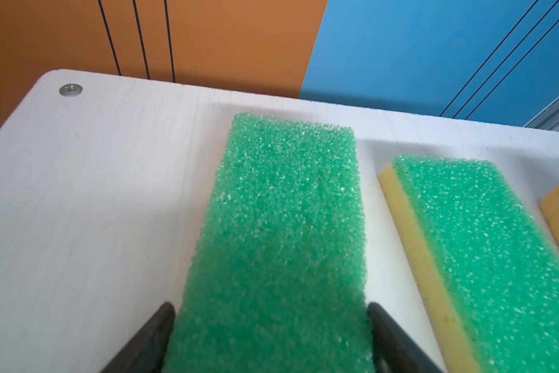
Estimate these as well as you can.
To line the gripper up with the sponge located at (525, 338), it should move 100 mm to the right and 12 mm down.
